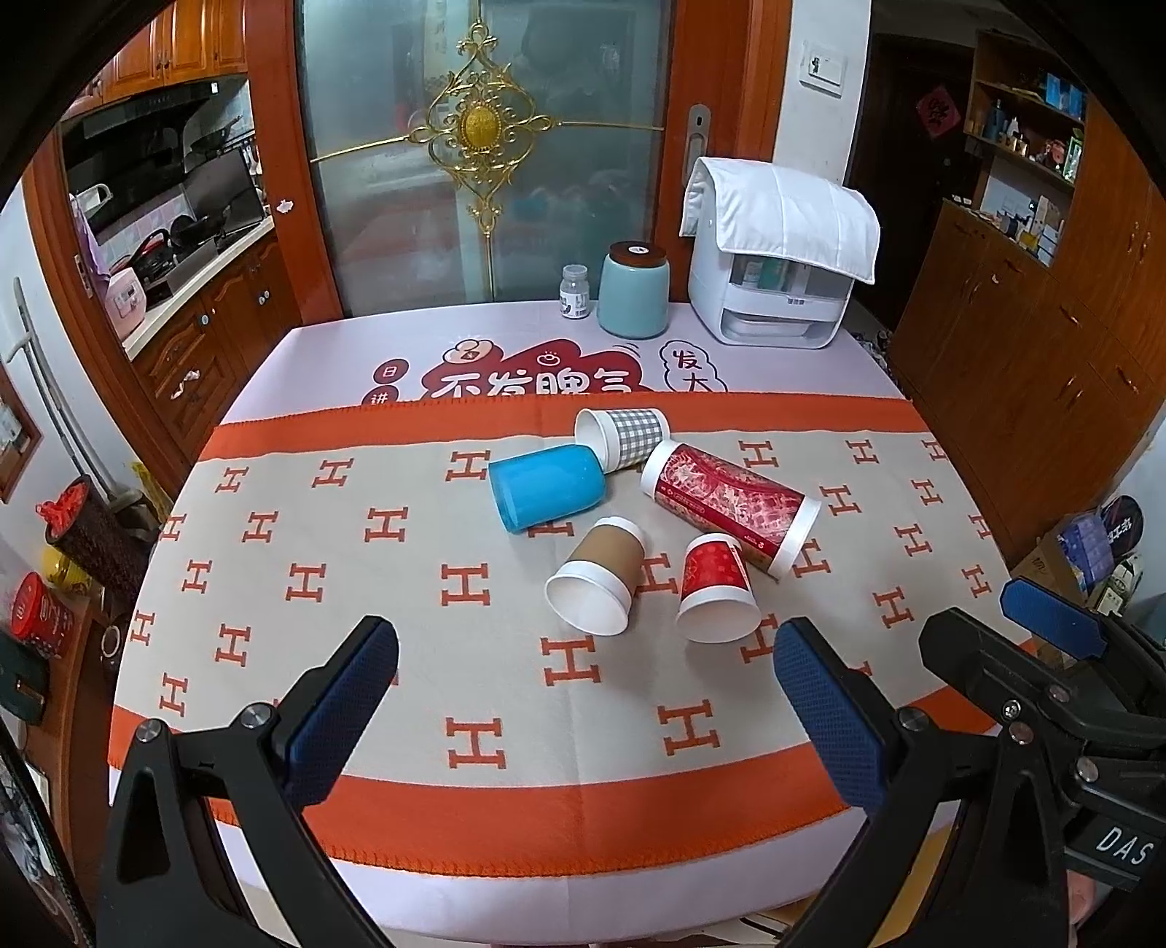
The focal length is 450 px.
Q: Approaching the small red cup at x=718, y=607 to sweep it apart from the blue cup at x=536, y=488: come at it from the left or right, in camera terms?
A) right
B) left
A: B
Q: With only the camera's flash as light, would the teal canister receive more flash light than the blue cup at x=536, y=488?
A) no
B) yes
A: A
Q: Starting a slow downward pan at the top of the picture, which would a viewer see before the other: the teal canister or the small red cup at x=718, y=607?
A) the teal canister
B) the small red cup
A: A
